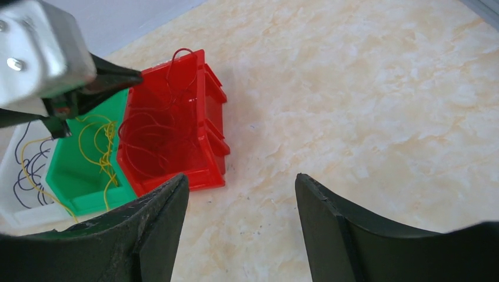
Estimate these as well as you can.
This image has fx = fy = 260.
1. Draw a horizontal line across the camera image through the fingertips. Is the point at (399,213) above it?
No
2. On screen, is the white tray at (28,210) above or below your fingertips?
Below
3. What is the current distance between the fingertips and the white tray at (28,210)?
About 40.8cm
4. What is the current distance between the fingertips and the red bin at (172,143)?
About 26.7cm
